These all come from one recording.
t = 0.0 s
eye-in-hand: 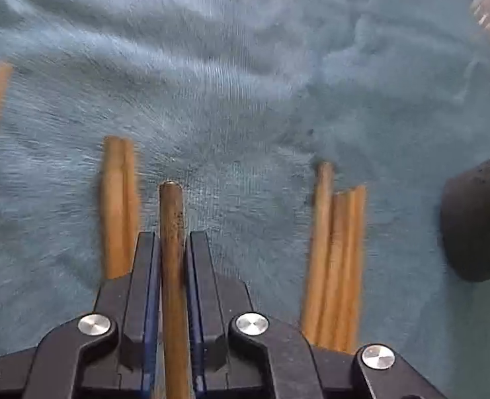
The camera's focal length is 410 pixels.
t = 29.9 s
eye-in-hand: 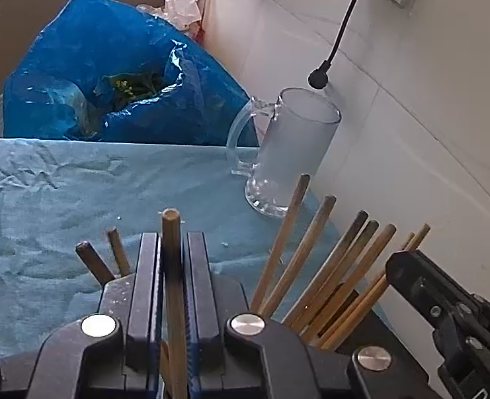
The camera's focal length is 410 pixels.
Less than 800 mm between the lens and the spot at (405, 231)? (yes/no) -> yes
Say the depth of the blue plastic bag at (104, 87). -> 754 mm
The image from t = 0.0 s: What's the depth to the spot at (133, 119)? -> 167 mm
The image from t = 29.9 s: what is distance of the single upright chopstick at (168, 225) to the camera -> 121 mm
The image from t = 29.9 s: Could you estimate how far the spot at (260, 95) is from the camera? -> 944 mm
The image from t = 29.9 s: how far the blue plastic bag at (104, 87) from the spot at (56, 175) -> 356 mm
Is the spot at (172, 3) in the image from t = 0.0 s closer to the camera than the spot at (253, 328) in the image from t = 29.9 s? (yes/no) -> no
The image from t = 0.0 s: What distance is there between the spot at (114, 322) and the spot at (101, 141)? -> 96 mm
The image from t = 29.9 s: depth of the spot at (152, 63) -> 761 mm
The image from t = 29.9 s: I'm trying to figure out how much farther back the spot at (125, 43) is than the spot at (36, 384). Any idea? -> 652 mm
